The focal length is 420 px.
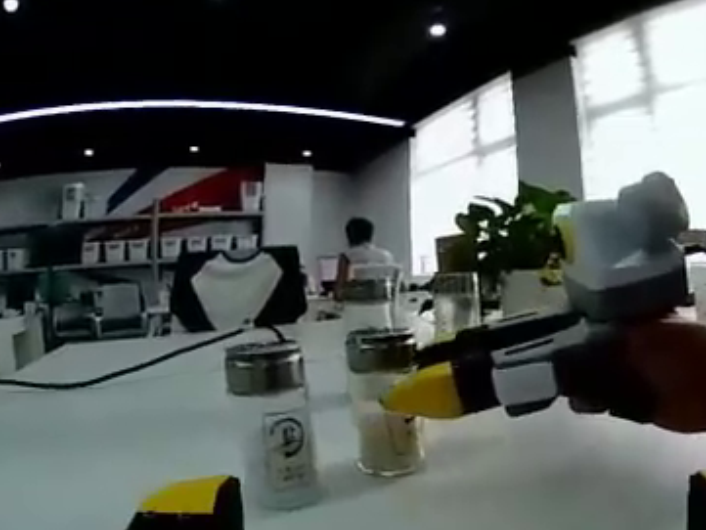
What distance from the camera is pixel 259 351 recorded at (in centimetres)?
20.9

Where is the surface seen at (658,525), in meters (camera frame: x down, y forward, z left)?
(0.119, 0.119, -0.130)

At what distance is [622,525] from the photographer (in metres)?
0.129

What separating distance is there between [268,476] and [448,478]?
4.18 inches

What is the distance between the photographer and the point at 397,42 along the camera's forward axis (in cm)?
325.4

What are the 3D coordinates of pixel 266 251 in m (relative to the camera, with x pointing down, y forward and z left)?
(-0.049, 1.379, 0.295)

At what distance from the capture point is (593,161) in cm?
239.1

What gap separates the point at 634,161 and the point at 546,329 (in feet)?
8.422

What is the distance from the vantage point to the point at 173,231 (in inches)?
189.79

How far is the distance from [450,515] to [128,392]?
1.504ft

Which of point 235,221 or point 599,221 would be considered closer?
point 599,221

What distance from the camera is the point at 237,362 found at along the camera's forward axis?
203 millimetres

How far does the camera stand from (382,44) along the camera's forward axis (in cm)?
330.9

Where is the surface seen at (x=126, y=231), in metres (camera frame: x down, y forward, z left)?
(-0.464, 4.639, 2.925)

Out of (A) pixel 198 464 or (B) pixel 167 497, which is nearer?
(B) pixel 167 497

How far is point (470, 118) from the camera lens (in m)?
3.655

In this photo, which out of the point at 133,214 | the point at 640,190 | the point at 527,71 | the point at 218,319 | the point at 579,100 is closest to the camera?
the point at 640,190

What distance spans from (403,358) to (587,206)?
0.134 metres

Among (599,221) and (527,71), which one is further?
(527,71)

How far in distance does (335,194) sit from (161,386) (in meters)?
5.299

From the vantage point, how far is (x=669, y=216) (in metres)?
0.156

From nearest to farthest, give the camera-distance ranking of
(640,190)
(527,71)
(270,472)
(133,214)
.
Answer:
(640,190), (270,472), (527,71), (133,214)

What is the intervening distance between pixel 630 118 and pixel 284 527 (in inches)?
112.08
